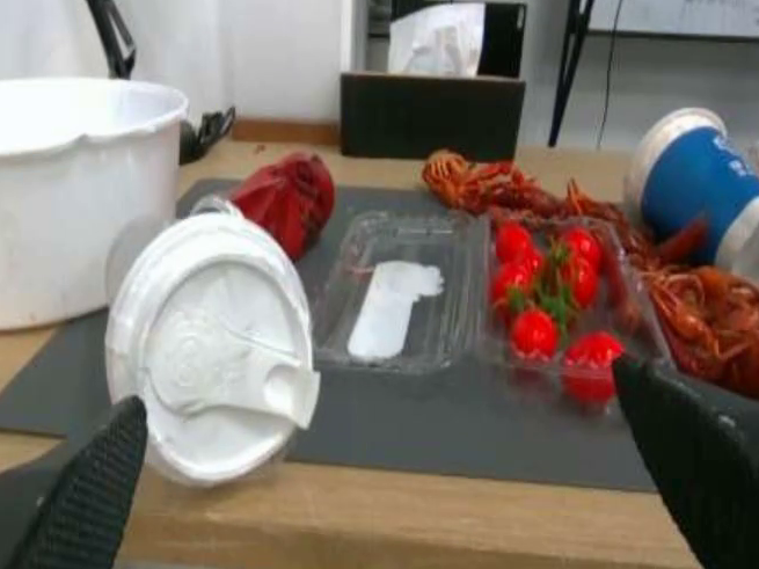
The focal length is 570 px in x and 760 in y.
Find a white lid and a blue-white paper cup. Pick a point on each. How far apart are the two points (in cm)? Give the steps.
White lid: pixel (208, 335), depth ~ 22.5 cm
Blue-white paper cup: pixel (686, 175), depth ~ 43.0 cm
Offset in the image plane ~ 33.8 cm
Depth offset = 43.0 - 22.5 = 20.5 cm
Total distance = sqrt(offset in the image plane**2 + depth offset**2) = sqrt(33.8**2 + 20.5**2) = 39.5 cm
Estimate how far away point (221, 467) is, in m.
0.236
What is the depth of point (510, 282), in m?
0.370
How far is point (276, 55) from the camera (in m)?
0.777
